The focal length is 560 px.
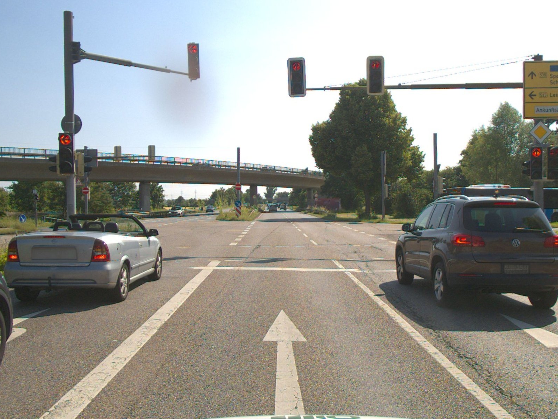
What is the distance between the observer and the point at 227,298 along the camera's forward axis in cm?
920

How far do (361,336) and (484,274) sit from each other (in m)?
2.31

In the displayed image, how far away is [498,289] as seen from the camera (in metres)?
8.20

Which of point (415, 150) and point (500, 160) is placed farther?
point (415, 150)

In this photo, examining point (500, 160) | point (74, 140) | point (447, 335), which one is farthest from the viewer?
point (500, 160)

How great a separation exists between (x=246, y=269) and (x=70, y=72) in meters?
7.90

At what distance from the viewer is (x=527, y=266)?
794 centimetres

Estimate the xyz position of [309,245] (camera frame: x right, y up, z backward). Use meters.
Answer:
(1.13, -1.30, -21.12)

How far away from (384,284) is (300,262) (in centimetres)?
423

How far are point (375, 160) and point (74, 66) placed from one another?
49.4 m

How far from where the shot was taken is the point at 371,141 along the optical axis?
60776mm

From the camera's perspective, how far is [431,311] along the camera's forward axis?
8320 mm

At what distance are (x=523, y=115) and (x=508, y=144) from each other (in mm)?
37022

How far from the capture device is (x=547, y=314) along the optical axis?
8117 millimetres

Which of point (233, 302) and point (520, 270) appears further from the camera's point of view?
point (233, 302)

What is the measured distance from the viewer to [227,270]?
12941 mm

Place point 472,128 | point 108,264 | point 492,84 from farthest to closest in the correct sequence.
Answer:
point 472,128 → point 492,84 → point 108,264

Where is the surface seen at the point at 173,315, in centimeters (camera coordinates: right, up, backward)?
(-145, -138, -777)

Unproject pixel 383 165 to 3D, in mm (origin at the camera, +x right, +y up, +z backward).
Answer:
(9797, 3917, -52493)

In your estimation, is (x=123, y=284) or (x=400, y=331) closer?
(x=400, y=331)

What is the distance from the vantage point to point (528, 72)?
20.4 m

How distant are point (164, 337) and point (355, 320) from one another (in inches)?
100.0

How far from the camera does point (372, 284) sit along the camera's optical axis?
1096 centimetres
